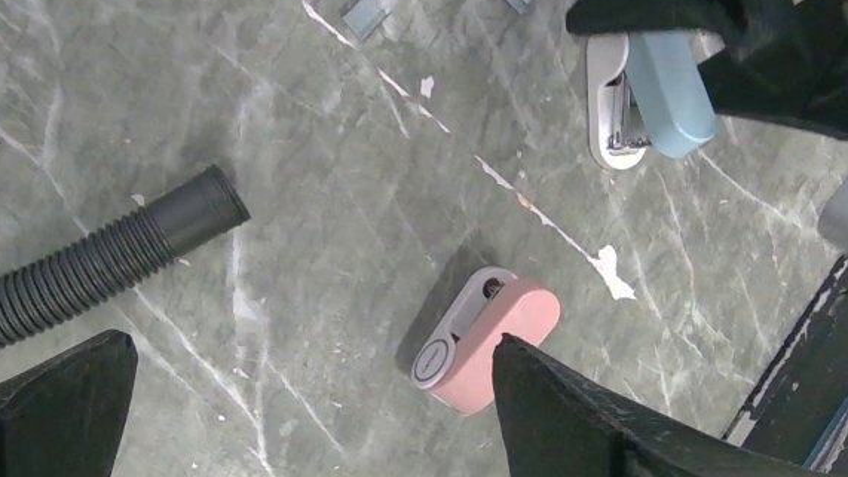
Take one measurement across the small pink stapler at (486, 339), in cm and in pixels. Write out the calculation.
True size ≈ 6.1 cm
Opposite edges: (444, 401), (527, 279)
Size in the image = √((527 - 444)² + (401 - 279)²) = 148 px
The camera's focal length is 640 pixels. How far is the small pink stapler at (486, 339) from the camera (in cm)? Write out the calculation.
Depth = focal length × true size / size in the image = 640 × 6.1 / 148 = 26.4 cm
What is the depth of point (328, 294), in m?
0.275
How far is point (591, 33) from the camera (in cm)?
24.9
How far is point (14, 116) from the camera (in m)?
0.231
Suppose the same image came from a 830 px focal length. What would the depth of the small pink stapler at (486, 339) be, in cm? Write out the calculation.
Depth = focal length × true size / size in the image = 830 × 6.1 / 148 = 34.2 cm
